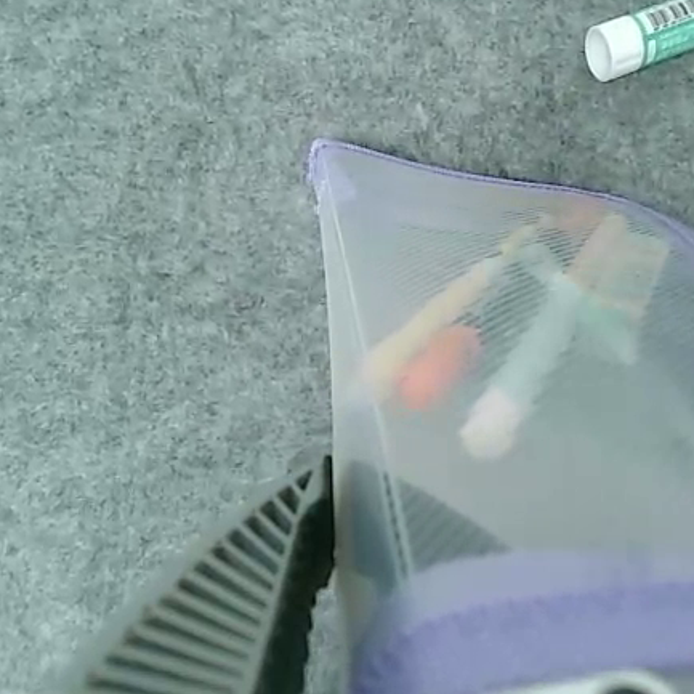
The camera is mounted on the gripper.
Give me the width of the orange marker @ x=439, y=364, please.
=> approximately 1.3 cm
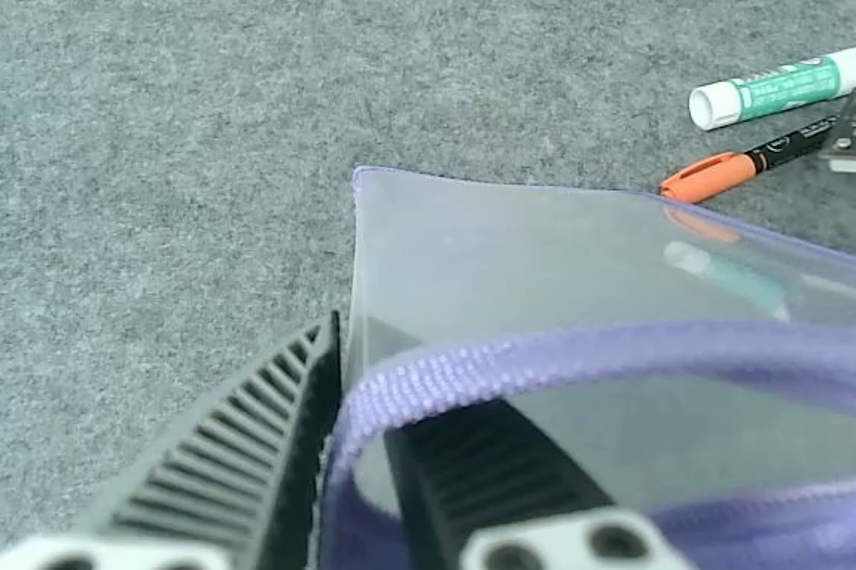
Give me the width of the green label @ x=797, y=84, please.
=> approximately 1.8 cm
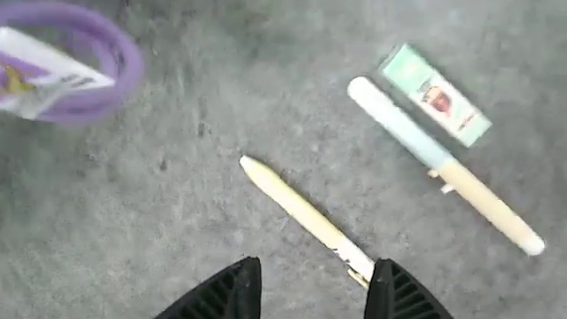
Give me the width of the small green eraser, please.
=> approximately 1.8 cm
